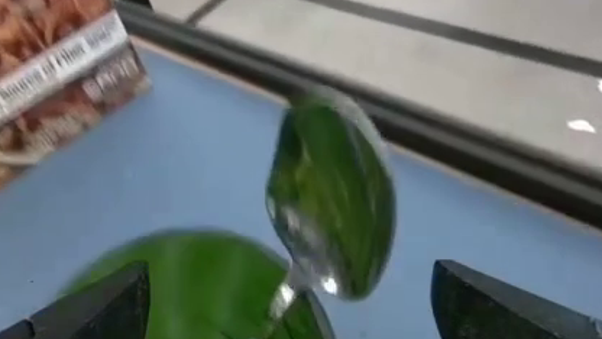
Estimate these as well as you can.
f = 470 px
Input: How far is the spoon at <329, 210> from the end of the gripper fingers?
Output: 2.4cm, roughly.
